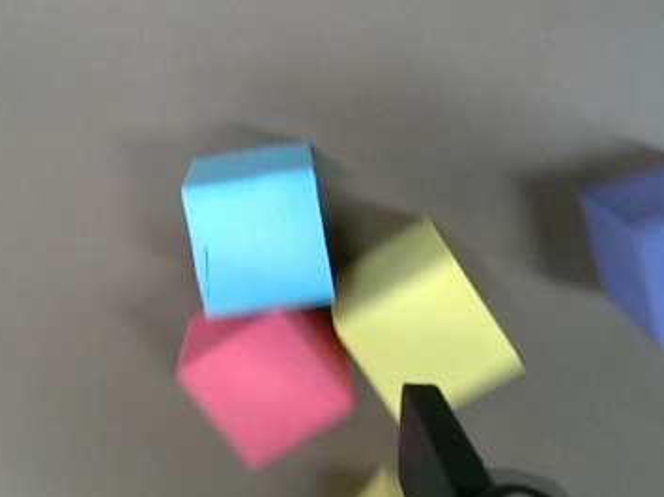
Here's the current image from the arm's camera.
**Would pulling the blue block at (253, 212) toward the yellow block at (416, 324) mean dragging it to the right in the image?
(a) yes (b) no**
(a)

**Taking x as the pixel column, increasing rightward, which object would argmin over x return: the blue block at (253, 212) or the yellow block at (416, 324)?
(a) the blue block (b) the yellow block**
(a)

